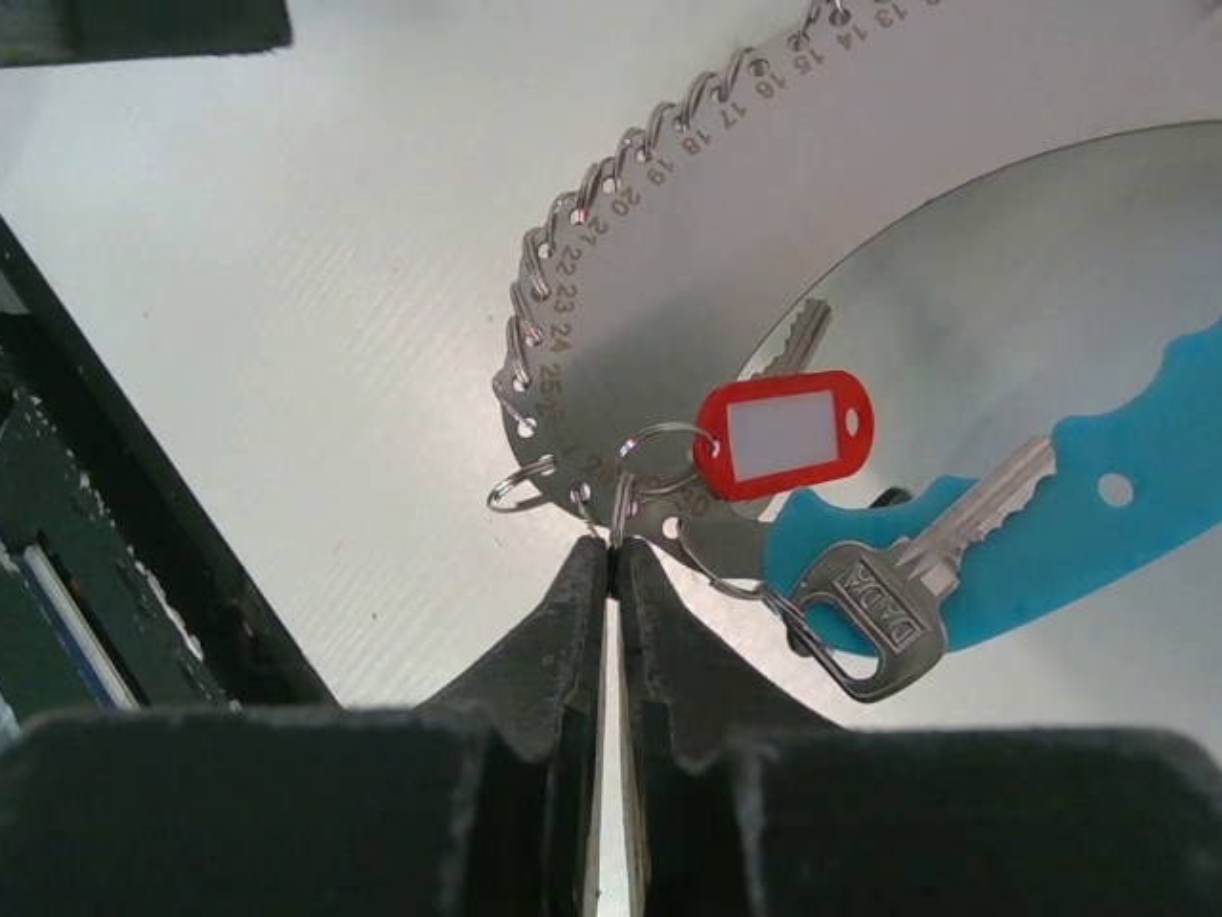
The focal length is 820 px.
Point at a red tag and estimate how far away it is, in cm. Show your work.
Location: (785, 425)
Edges: (694, 453), (872, 409)
Apparent span = sqrt((872 - 694)**2 + (453 - 409)**2) = 183 px
Actual span ~ 3.1 cm
Depth = focal length * actual span / apparent span = 820 * 3.1 / 183 = 13.9 cm
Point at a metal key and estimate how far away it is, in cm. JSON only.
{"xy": [886, 587], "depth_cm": 13.2}
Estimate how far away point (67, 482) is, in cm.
32.3
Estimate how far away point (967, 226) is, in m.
0.177
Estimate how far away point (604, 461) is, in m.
0.155
